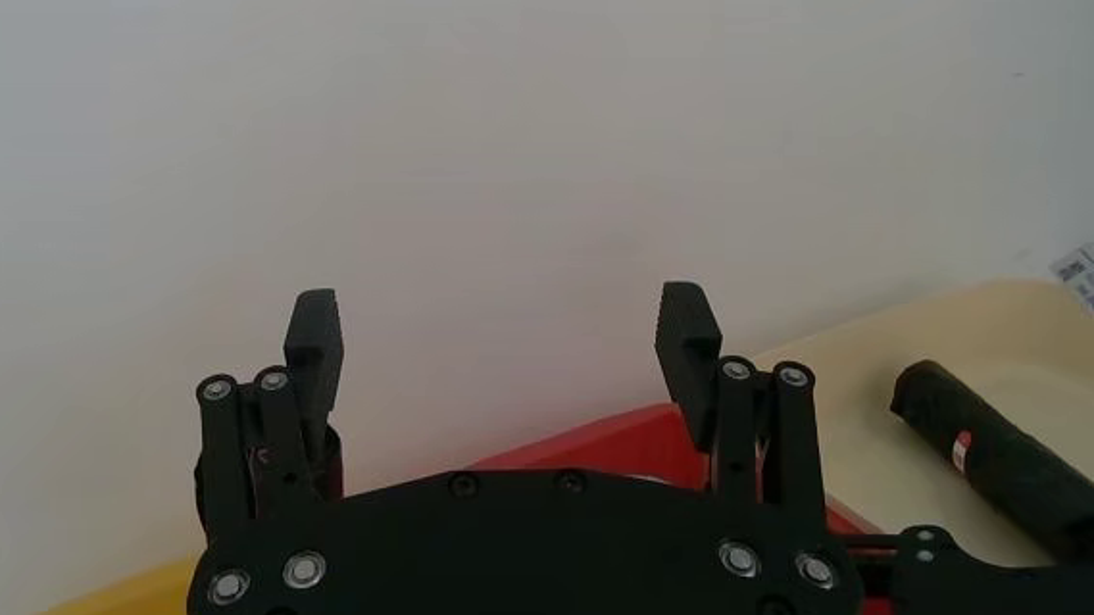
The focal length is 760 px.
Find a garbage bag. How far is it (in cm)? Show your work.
Position in the image: (998, 452)
Endpoints: (976, 493), (1026, 432)
Span in the image = sqrt((1026 - 976)^2 + (493 - 432)^2) = 79 px
Real span: about 4.9 cm
Distance from the camera = focal length * real span / span in the image = 760 * 4.9 / 79 = 47.1 cm
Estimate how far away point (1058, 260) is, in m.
0.672
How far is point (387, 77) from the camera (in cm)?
37.0
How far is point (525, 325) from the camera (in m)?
0.453
